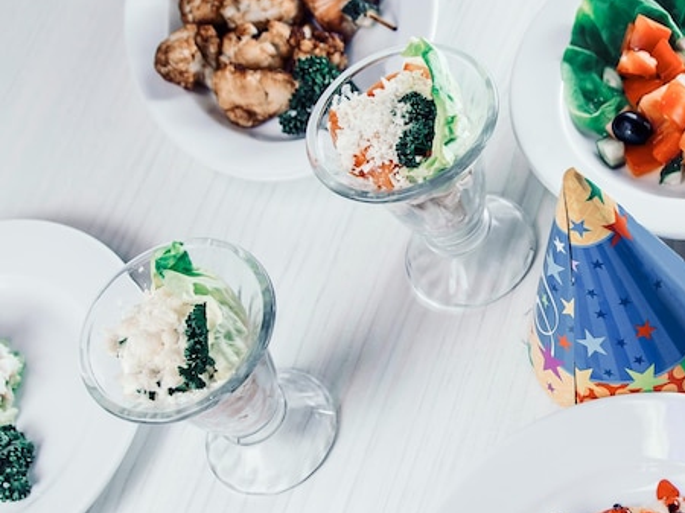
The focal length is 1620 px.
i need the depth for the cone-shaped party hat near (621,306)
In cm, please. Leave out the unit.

81.4

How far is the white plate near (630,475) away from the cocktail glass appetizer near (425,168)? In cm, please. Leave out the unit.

19.6

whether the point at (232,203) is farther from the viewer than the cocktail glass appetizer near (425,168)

Yes

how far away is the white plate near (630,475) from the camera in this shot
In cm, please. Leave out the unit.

83.6

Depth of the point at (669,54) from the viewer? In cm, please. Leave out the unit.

94.5

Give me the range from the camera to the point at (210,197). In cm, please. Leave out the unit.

103.6

